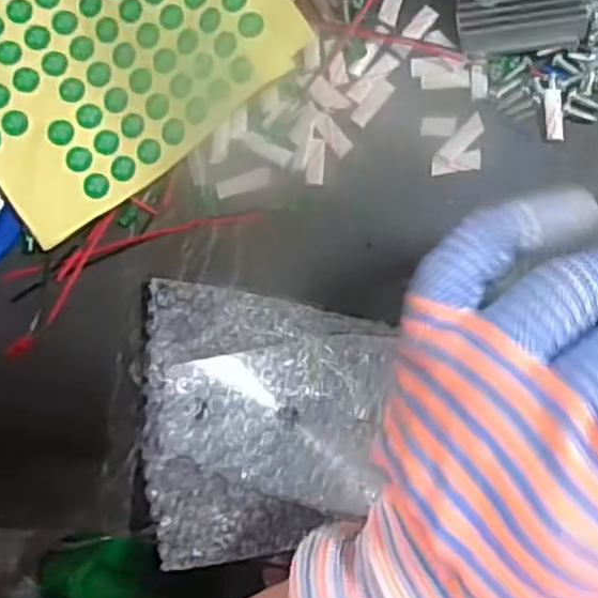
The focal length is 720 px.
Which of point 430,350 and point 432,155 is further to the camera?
point 432,155

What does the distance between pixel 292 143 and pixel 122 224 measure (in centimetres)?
7.4

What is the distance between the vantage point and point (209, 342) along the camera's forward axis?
0.879ft

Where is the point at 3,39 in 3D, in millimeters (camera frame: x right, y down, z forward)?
(-109, -100, 299)

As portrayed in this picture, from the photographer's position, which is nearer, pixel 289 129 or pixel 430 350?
pixel 430 350

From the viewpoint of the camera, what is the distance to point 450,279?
0.596 feet

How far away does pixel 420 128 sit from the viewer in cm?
26.5

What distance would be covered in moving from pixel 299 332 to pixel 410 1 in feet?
0.443

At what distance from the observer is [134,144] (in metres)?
0.290

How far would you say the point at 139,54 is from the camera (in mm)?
290

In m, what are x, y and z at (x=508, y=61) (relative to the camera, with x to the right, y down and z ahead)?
(0.078, -0.088, 0.258)

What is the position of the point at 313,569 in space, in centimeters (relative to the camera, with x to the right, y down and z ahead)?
(0.5, 7.3, 19.7)

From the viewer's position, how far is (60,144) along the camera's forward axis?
0.294m

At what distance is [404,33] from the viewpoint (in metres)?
0.270

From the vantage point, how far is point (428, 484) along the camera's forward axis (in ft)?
0.527

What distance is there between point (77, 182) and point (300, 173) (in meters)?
0.084

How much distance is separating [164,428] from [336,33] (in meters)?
0.159

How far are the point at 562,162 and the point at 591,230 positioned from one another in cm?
7.4

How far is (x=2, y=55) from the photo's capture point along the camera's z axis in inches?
11.74

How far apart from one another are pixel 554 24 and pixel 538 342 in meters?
0.145
